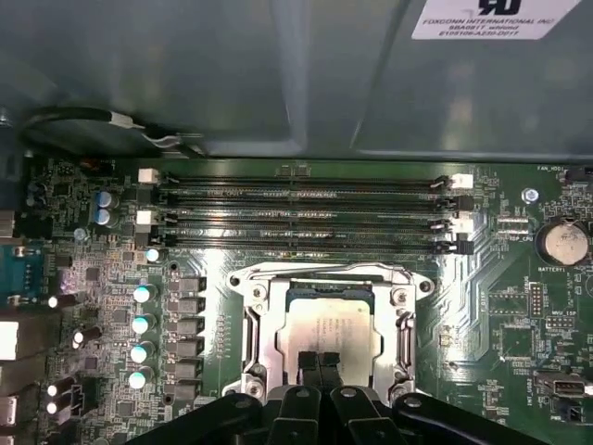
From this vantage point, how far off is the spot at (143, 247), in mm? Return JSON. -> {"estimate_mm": 187}
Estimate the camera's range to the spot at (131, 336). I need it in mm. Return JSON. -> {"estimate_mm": 185}
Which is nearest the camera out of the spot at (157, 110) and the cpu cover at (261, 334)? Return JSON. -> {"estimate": "spot at (157, 110)"}
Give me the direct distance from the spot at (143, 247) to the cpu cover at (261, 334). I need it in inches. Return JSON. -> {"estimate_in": 2.9}
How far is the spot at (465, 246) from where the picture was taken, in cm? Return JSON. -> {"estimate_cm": 16.4}
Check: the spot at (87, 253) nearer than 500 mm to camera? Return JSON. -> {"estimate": true}
